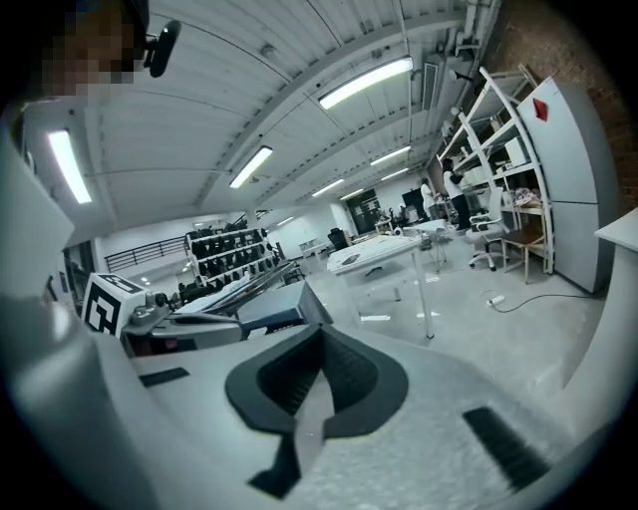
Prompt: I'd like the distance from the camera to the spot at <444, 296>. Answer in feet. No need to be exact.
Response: 4 feet

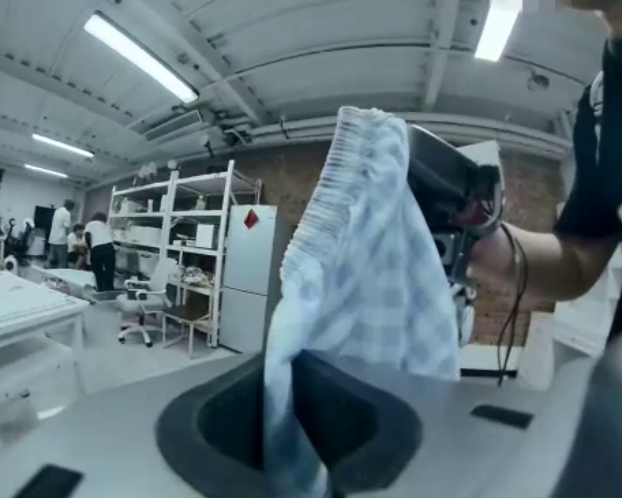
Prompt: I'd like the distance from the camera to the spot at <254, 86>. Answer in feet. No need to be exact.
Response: 6 feet

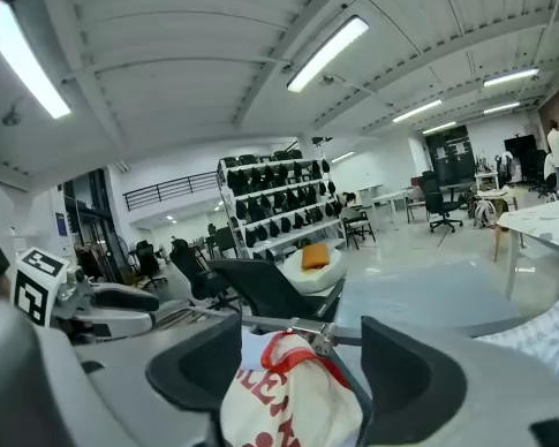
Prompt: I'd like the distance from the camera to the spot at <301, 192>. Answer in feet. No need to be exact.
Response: 10 feet

